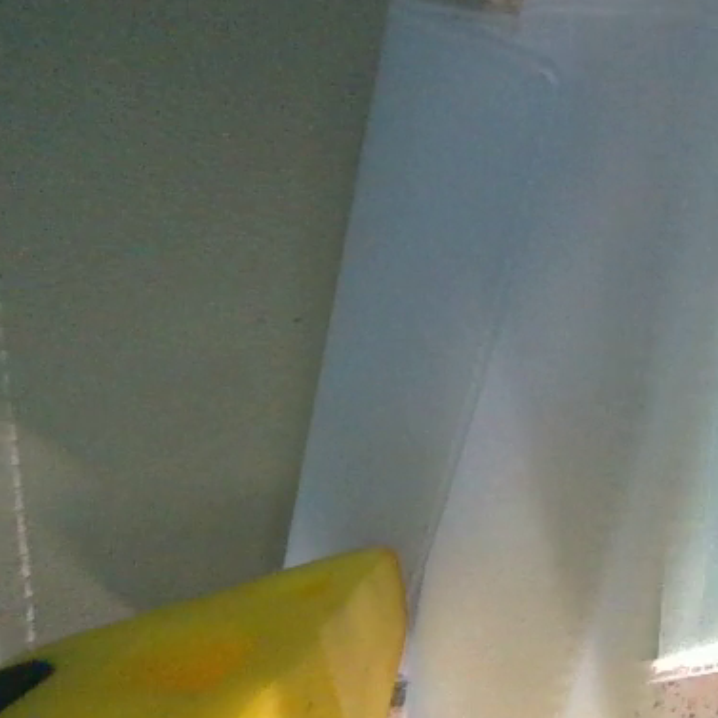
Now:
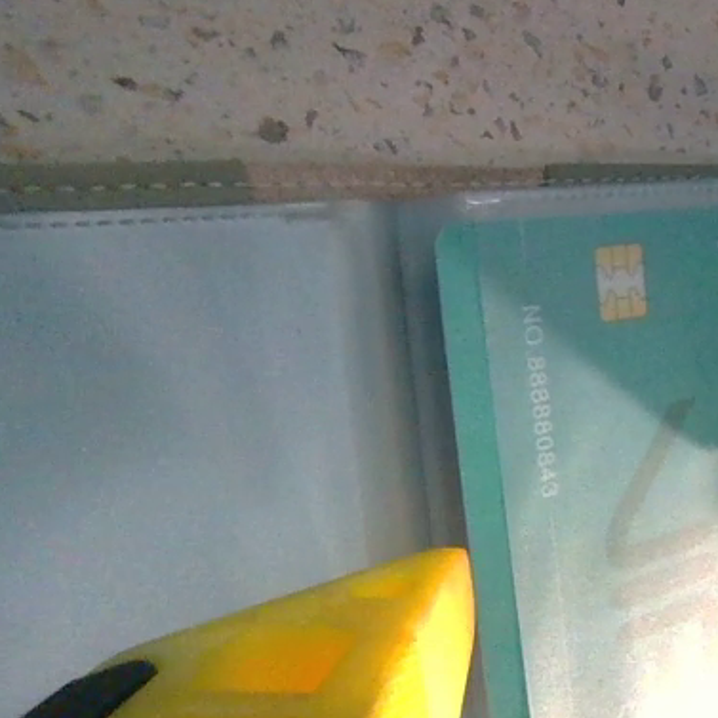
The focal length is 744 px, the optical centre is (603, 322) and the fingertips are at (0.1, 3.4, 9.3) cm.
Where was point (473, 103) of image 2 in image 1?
out of view
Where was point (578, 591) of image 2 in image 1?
out of view
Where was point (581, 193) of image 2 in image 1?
out of view
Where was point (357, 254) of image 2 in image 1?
[562, 84]
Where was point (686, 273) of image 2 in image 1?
out of view
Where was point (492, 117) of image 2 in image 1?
out of view
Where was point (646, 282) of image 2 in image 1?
out of view
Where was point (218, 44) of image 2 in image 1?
out of view
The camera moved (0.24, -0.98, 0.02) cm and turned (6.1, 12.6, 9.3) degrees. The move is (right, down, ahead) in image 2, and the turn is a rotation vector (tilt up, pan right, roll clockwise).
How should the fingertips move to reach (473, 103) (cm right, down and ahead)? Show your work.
Match in image 1: out of view, so can't triangulate
Depth by eye ≈ 11.3 cm
Right of the camera = (x − centre x) × depth / focal length = (473 − 603) × 11.3 / 744 = -2.0 cm
Down from the camera = (y − centre y) × depth / focal length = (103 − 322) × 11.3 / 744 = -3.3 cm
Offset = (right, down, depth) − fingertips = (-2.0, -3.3, 11.3) − (0.1, 3.4, 9.3) = (-2.1, -6.7, 2.0) cm
Would closing now pinch that exact spot? no
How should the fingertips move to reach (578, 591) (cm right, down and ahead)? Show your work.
Match in image 1: out of view, so can't triangulate
Depth by eye ≈ 10.9 cm
Right of the camera = (x − centre x) × depth / focal length = (578 − 603) × 10.9 / 744 = -0.4 cm
Down from the camera = (y − centre y) × depth / focal length = (591 − 322) × 10.9 / 744 = 3.9 cm
Offset = (right, down, depth) − fingertips = (-0.4, 3.9, 10.9) − (0.1, 3.4, 9.3) = (-0.5, 0.5, 1.6) cm
Would closing now pinch that exact spot? maybe
